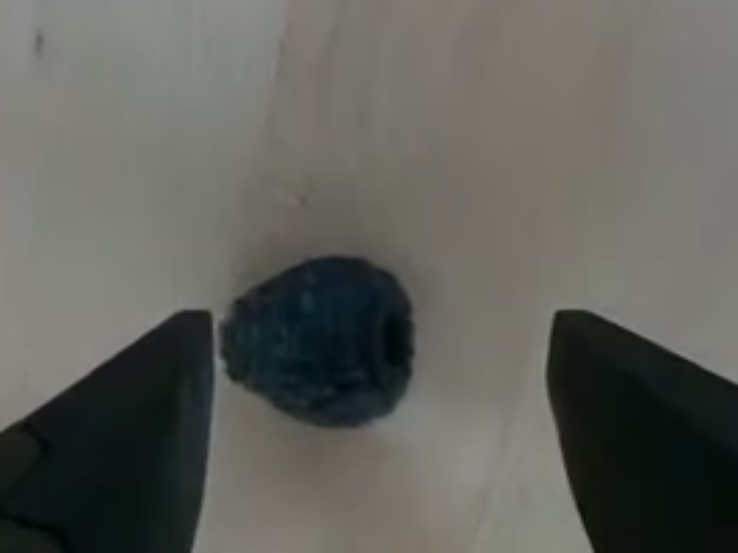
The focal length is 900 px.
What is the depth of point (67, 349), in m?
0.137
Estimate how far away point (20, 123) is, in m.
0.128
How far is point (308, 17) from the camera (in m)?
0.121
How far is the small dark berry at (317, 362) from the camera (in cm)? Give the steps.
Actual size ≈ 2.3 cm
Endpoints: (317, 258), (317, 427)
Apparent size = 427 - 258 = 169 px
Distance from the camera = focal length · actual size / apparent size = 900 · 2.3 / 169 = 12.2 cm
